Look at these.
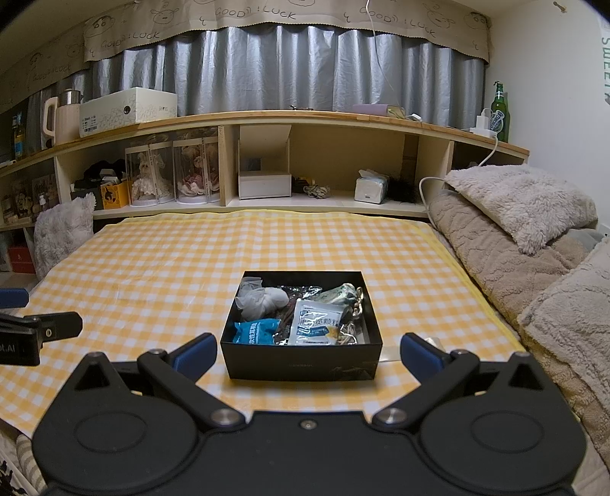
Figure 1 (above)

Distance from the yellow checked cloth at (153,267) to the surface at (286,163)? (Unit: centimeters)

Approximately 57.2 cm.

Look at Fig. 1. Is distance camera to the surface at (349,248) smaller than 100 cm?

Yes

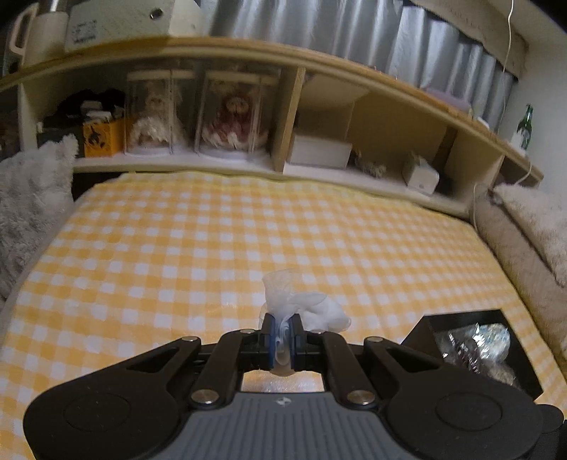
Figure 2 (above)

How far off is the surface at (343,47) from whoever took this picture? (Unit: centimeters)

64.6 cm or so.

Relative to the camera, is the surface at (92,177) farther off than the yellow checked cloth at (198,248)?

Yes

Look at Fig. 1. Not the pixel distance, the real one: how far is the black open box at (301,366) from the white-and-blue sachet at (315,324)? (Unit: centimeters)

6.6 cm

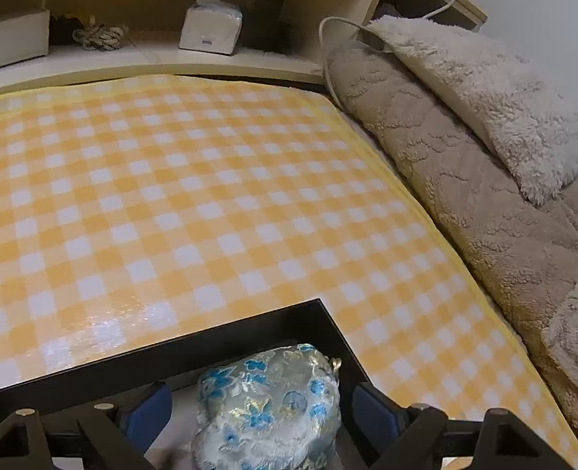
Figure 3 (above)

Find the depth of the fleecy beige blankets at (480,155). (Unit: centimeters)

Estimated at 45.9 cm.

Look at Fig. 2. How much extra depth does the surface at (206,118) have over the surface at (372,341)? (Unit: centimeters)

The surface at (206,118) is farther by 47.8 cm.

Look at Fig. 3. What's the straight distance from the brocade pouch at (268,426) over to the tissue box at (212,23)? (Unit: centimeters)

57.2 cm or so.

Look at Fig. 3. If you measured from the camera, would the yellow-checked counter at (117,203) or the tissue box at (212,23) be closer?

The nearer one is the yellow-checked counter.

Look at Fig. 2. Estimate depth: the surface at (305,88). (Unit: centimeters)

Close to 55.2 cm.

